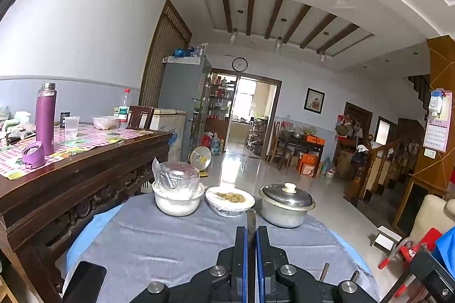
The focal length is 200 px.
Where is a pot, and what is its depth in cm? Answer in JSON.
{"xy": [287, 204], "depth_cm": 66.4}
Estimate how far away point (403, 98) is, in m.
4.09
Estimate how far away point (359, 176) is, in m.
3.06
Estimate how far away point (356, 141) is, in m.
4.87
